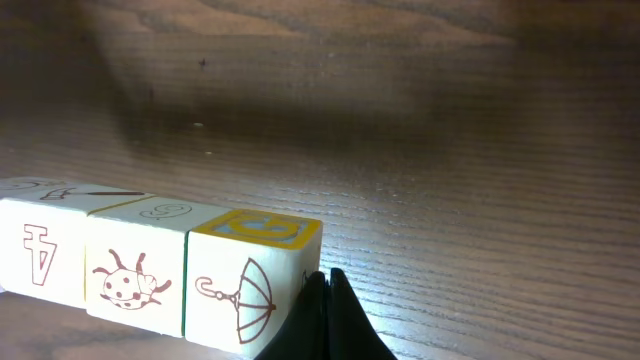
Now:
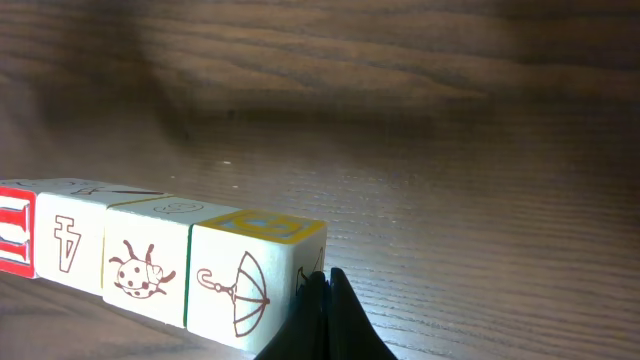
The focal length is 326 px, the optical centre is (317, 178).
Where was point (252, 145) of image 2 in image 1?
[228, 103]
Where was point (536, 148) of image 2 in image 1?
[571, 108]
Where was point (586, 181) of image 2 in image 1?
[631, 148]
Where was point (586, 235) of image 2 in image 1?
[626, 214]
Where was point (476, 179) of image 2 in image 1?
[495, 145]
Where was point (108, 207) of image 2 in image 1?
moved
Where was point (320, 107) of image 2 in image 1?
[309, 57]
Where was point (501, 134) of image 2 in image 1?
[529, 90]
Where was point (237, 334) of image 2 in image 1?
moved
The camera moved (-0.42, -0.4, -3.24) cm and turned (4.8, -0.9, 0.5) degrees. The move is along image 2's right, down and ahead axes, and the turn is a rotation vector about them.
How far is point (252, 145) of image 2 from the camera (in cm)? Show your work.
In image 1: (228, 103)
Lens distortion: small
Without the rotation = (228, 103) rotated by (-4.8, 0.9, -0.5) degrees = (234, 132)
Shift in x = 234 - 252 = -18 px
Pixels from centre = 234 - 317 = -83 px
Depth = (focal length * move right - pixels from centre * move ahead) / shift = (326 * (-0.42) - (-83) * (-3.24)) / (-18) = (-136.92 - 268.92) / (-18) = -405.84 / (-18) = 22.5 cm
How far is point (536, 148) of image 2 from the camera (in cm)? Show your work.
In image 1: (571, 108)
Lens distortion: small
Without the rotation = (571, 108) rotated by (-4.8, 0.9, -0.5) degrees = (575, 133)
Shift in x = 575 - 536 = 39 px
Pixels from centre = 575 - 317 = 258 px
Depth = (focal length * move right - pixels from centre * move ahead) / shift = (326 * (-0.42) - 258 * (-3.24)) / 39 = (-136.92 - (-835.92)) / 39 = 699 / 39 = 17.9 cm
